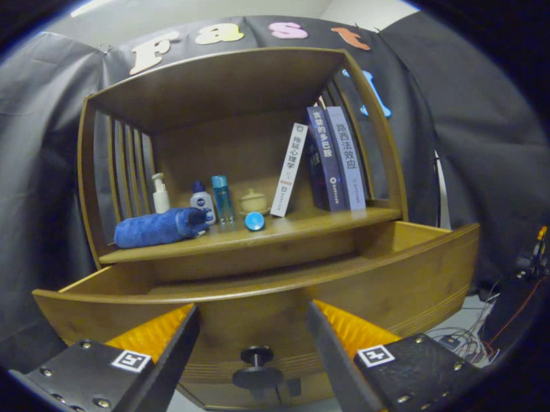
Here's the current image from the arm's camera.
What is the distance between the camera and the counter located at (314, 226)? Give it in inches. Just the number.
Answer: 12.8
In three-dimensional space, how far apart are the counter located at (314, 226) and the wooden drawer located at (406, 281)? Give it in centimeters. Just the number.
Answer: 18.7
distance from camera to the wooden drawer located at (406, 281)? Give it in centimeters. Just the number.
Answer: 15.1
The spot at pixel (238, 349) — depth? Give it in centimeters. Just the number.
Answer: 13.3
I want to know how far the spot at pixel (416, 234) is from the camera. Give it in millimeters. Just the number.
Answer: 254
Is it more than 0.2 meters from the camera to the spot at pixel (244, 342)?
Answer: Nope
